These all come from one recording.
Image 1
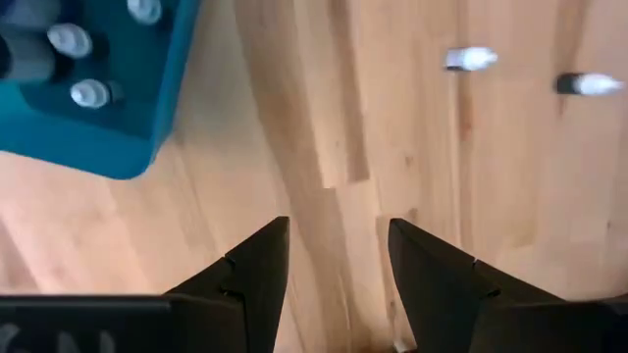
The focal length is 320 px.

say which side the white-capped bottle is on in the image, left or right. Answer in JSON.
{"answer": "left"}

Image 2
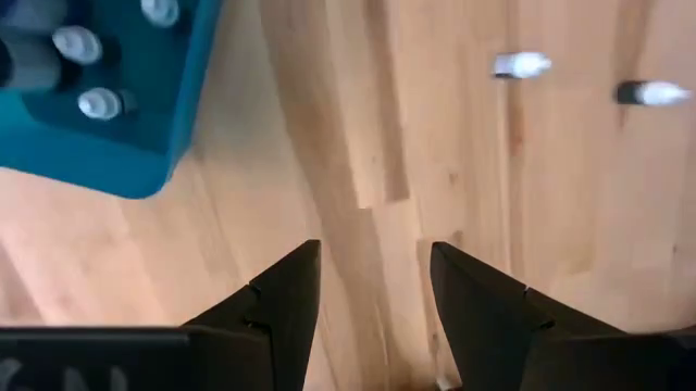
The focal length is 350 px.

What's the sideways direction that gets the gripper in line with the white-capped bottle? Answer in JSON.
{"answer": "left"}

